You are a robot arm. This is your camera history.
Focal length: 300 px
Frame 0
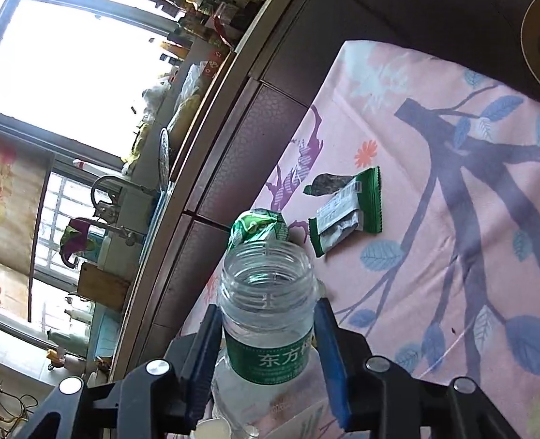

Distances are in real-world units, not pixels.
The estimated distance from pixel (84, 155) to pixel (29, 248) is 60.1cm.
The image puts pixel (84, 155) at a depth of 121.2cm.
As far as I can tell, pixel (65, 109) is 112.4cm from the camera.
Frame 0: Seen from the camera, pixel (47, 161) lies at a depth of 110.9cm.
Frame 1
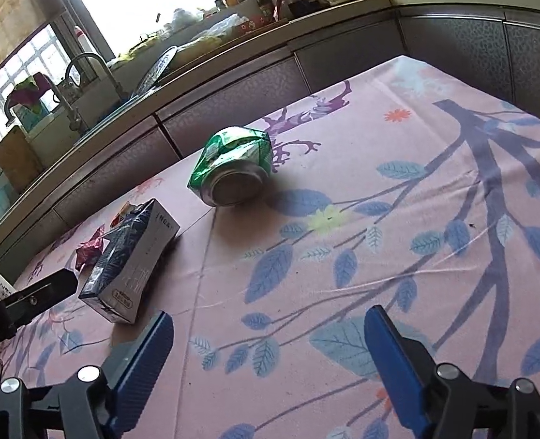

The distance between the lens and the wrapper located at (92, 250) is 35.4cm.
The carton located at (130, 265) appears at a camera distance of 24.6cm.
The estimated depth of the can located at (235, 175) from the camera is 26.8cm.
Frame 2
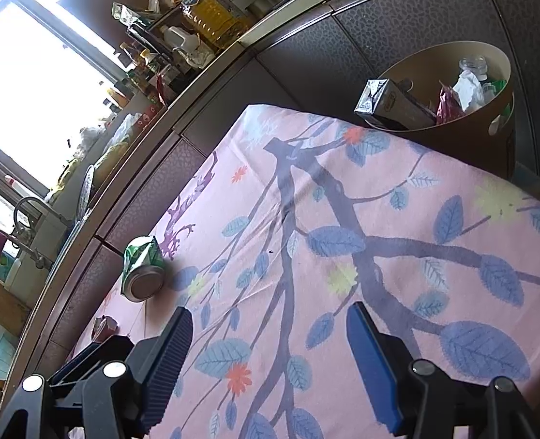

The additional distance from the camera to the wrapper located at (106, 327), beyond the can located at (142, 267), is 6.7cm.
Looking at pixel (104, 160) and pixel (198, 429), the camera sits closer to pixel (198, 429).
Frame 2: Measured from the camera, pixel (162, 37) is 107.6cm away.
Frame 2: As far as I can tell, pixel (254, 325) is 22.9cm from the camera.
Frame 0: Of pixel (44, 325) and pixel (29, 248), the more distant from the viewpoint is pixel (44, 325).
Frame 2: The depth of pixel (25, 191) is 101.6cm.
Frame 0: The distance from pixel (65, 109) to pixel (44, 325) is 133.2cm.
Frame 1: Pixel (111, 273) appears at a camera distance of 23.0cm.
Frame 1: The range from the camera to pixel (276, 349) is 17.0cm.
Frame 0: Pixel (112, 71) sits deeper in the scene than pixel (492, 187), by 94.9cm.
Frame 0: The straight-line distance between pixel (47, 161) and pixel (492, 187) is 156.1cm.
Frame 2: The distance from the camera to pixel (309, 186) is 28.0cm.
